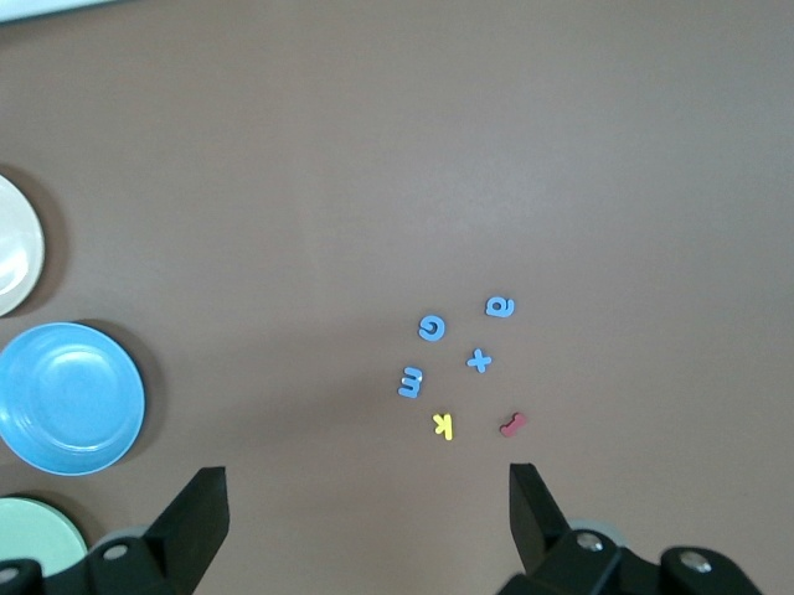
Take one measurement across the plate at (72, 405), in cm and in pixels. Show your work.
True size ≈ 19.5 cm
Edges: (72, 324), (72, 475)
Apparent size = 475 − 324 = 151 px
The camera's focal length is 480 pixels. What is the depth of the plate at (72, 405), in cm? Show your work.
Distance = focal length × true size ÷ apparent size = 480 × 19.5 ÷ 151 = 62.0 cm
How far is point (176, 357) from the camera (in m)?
0.62
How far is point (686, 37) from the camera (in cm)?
55.7
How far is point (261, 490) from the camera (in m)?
0.63
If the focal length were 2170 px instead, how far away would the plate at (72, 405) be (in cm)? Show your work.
Distance = focal length × true size ÷ apparent size = 2170 × 19.5 ÷ 151 = 280.2 cm
